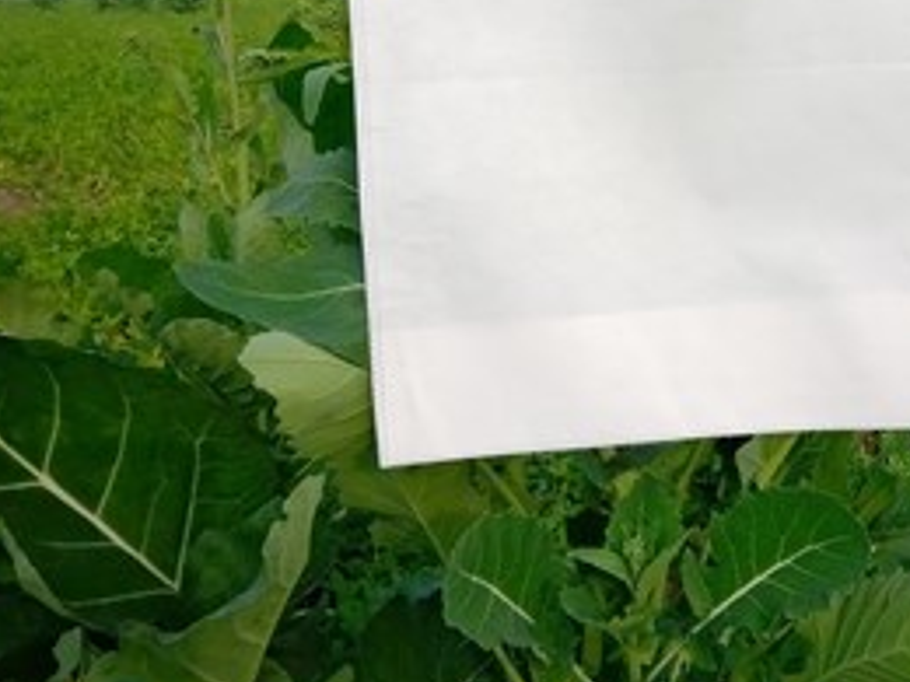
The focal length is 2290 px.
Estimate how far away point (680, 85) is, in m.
1.224
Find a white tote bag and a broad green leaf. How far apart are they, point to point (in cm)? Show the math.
White tote bag: pixel (680, 96), depth ≈ 122.4 cm
Broad green leaf: pixel (351, 442), depth ≈ 133.1 cm
Difference in the image plane ≈ 28.0 cm
Depth difference = 133.1 − 122.4 = 10.7 cm
Total distance = √(difference in the image plane² + depth difference²) = √(28.0² + 10.7²) = 30.0 cm
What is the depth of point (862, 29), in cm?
122.1
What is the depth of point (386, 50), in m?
1.226
